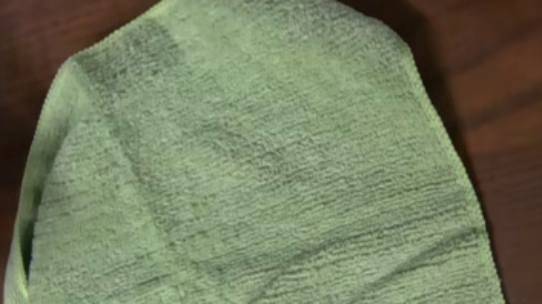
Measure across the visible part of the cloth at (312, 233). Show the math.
True span ≈ 23.6 cm
Edges: (14, 233), (485, 233)
Span in the image = 485 − 14 = 471 px
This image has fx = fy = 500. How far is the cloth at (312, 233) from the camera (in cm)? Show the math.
Depth = focal length × true span / span in the image = 500 × 23.6 / 471 = 25.1 cm
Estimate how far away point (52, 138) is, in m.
0.249
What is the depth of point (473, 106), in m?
0.210
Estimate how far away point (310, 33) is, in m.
0.202
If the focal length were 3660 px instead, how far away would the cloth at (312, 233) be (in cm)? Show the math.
Depth = focal length × true span / span in the image = 3660 × 23.6 / 471 = 183.4 cm
